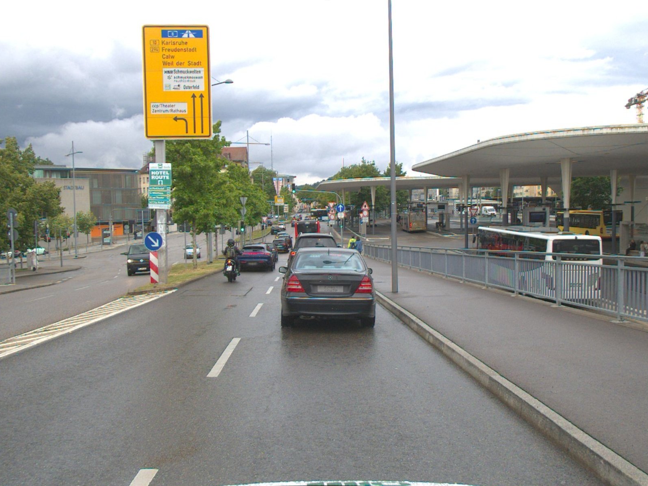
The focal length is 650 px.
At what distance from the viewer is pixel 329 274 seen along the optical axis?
1080 cm

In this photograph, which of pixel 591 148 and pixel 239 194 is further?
pixel 239 194

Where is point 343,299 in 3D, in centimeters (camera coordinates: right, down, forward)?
(33, 88, 1079)

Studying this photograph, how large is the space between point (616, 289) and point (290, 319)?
17.7ft

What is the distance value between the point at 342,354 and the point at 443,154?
41.2 m

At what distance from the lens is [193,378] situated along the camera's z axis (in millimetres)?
7313

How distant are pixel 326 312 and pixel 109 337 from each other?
352cm

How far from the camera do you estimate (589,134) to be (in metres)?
30.5

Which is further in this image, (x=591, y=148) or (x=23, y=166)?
(x=23, y=166)

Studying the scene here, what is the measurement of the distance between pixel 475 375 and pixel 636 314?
3.74 m

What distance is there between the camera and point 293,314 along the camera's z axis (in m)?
10.9

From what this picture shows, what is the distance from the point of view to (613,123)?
3025cm

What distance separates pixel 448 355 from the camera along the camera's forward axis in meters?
8.87

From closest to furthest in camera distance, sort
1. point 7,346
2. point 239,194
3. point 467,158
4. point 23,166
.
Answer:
point 7,346 → point 467,158 → point 239,194 → point 23,166

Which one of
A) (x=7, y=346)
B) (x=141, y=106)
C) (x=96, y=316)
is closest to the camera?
(x=7, y=346)

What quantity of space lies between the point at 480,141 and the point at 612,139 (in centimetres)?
860

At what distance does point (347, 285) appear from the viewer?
10.8m

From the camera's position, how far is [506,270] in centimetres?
1615

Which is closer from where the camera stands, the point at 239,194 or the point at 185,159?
the point at 185,159

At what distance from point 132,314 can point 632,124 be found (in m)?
25.3

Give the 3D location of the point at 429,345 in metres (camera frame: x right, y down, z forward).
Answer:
(1.66, 1.54, 10.33)

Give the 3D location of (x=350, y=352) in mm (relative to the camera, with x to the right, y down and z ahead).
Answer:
(359, 1449, 9047)

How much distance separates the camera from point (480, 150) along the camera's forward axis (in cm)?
3816
